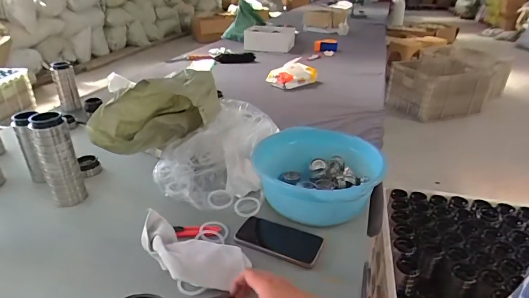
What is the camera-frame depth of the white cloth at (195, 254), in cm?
60.2
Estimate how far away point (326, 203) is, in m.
0.71
